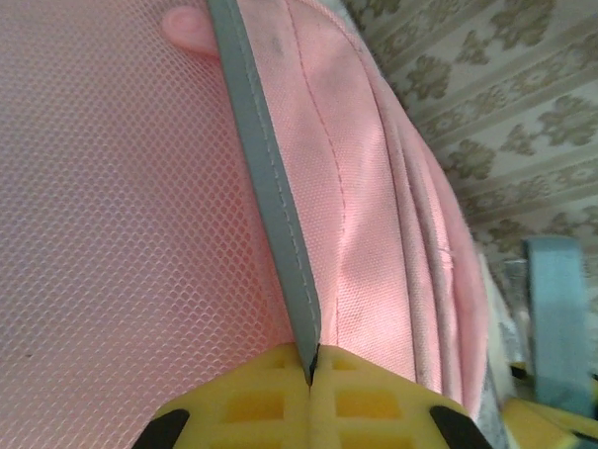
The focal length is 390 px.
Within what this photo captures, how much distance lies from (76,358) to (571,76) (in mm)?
571

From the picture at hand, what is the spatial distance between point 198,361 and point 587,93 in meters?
0.55

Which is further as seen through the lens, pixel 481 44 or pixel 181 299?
pixel 481 44

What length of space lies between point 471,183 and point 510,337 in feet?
0.79

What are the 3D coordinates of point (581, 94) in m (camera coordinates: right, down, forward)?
(0.344, -0.158, 0.461)

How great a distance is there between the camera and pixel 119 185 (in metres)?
0.11

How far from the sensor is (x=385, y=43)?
0.59 meters

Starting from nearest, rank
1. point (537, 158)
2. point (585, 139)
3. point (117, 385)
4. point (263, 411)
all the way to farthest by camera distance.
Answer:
point (263, 411), point (117, 385), point (585, 139), point (537, 158)

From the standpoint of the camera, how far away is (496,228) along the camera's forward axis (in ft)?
2.02

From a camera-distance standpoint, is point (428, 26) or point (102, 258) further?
point (428, 26)

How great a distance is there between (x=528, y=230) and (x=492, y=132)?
0.16 meters

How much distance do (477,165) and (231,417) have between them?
1.985ft

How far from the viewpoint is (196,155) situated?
0.387ft

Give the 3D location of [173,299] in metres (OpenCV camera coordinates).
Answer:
(-0.035, 0.021, 0.108)

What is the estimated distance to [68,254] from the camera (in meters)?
0.10

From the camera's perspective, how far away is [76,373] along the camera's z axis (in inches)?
3.78

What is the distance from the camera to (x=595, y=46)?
43.2 cm

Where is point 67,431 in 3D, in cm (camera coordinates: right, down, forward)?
(-5.6, 5.0, 9.3)

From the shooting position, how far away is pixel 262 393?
2.80 inches

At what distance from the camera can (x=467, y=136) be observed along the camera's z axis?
57.6 centimetres

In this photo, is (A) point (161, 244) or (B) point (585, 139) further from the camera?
(B) point (585, 139)

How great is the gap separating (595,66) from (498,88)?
106mm

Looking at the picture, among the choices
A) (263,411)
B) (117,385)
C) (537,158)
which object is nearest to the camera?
(263,411)
